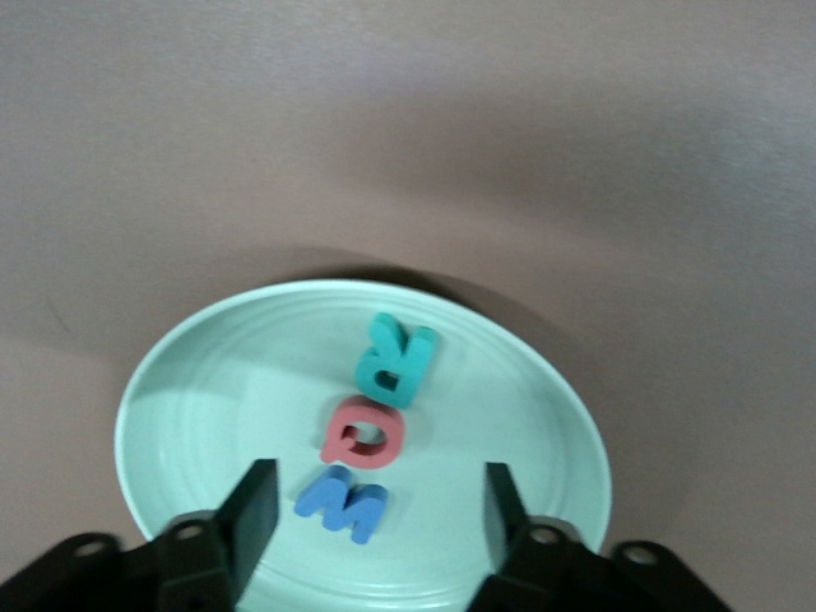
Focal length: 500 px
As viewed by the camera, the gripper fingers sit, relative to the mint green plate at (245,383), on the right.
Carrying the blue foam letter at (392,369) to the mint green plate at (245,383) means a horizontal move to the left in the frame.
